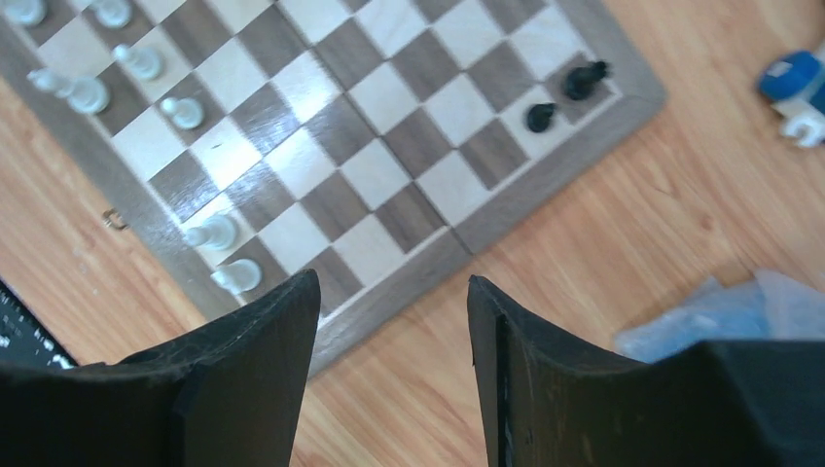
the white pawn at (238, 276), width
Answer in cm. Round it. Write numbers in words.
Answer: Two centimetres.
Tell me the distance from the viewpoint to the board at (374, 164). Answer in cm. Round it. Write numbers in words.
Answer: Twenty-three centimetres.
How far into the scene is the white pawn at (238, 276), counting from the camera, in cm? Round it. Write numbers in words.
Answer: Twenty-three centimetres.
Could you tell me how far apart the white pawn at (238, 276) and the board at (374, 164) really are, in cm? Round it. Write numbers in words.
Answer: Ten centimetres.
